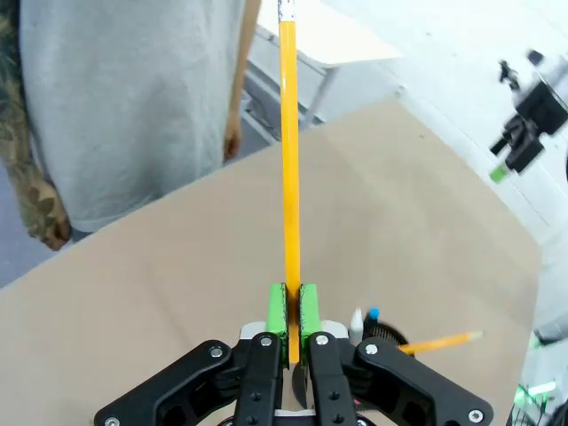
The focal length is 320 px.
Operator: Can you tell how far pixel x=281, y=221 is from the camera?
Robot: 1.4 feet.
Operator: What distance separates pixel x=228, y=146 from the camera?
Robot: 2.1 feet.
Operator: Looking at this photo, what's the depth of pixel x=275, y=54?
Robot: 6.6 feet.
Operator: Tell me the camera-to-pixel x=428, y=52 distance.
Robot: 4.5 feet.
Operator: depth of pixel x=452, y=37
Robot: 4.1 feet.
